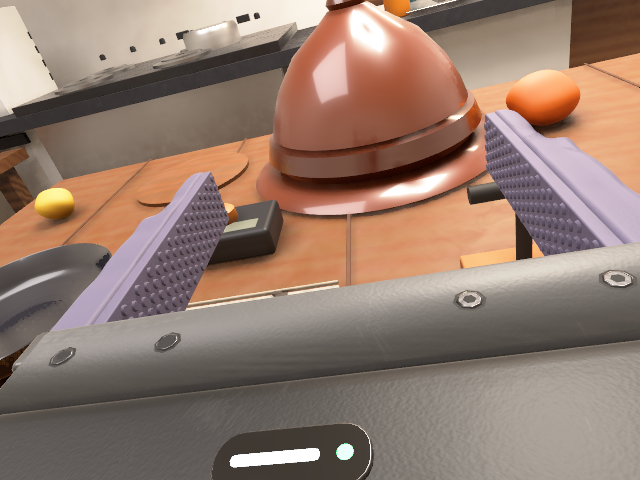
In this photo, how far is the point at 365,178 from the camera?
69.3cm

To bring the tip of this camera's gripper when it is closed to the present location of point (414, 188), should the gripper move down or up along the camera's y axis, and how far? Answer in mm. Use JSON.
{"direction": "up", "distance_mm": 49}

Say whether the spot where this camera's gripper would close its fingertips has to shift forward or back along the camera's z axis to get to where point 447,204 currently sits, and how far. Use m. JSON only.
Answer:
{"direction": "forward", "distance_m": 0.457}

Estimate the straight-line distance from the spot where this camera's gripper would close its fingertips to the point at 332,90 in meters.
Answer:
0.53

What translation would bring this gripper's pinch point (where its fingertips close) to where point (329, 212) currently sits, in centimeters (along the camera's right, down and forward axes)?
(0.4, -1.4, 50.5)

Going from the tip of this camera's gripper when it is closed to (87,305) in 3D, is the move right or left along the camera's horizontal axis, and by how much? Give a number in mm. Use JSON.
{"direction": "left", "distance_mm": 71}

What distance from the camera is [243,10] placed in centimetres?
253.4

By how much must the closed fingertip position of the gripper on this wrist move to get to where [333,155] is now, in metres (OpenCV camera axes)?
(0.010, -0.103, 0.504)

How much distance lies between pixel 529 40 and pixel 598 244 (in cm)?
197.4

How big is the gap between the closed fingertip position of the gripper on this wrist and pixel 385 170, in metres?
0.50

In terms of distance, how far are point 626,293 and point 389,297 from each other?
33mm

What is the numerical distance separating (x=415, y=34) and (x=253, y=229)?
40.4 cm

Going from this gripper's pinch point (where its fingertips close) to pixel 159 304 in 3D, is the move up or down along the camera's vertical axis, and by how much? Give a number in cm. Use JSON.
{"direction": "down", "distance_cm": 4.8}

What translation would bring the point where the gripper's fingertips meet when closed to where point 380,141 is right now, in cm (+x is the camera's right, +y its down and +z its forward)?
(8.1, -12.0, 48.6)

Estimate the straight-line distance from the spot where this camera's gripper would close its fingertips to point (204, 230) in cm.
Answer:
6.2

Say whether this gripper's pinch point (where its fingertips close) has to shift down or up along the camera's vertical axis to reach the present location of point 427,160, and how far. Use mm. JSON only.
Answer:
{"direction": "up", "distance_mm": 95}

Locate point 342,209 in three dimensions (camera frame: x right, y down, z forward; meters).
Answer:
(0.035, -0.047, 0.681)

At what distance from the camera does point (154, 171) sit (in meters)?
1.13

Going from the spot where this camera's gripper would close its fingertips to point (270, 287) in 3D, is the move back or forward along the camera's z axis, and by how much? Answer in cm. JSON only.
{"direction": "forward", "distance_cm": 38.5}

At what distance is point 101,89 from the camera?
72.18 inches
